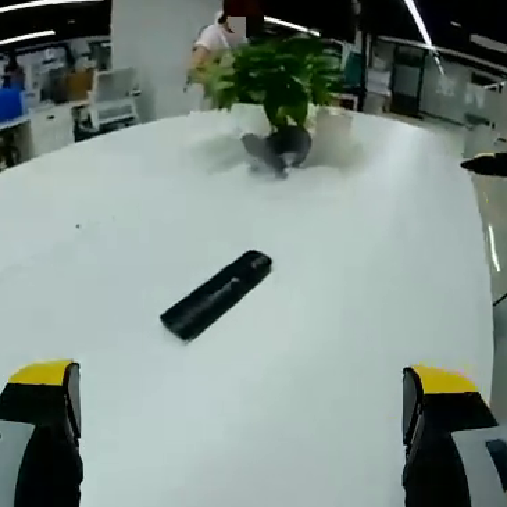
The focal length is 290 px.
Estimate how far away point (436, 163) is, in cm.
79.0
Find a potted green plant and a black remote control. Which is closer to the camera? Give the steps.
Potted green plant: at (275, 88), depth ≈ 61.4 cm
Black remote control: at (215, 293), depth ≈ 30.4 cm
Compare the depths: 30.4 < 61.4
Closer to the camera: black remote control
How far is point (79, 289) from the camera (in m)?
0.309
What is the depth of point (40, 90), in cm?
237.5
